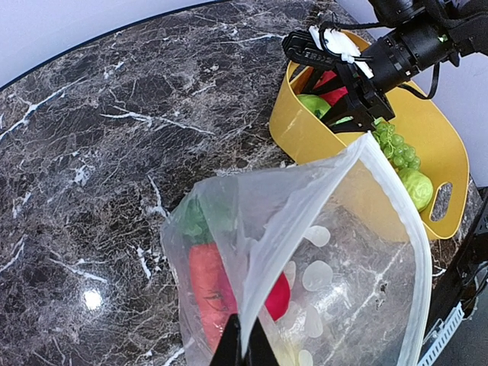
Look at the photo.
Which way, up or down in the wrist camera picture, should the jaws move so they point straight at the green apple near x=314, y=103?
Up
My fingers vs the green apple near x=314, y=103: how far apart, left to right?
Right by 99 mm
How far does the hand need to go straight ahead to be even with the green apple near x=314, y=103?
281 mm
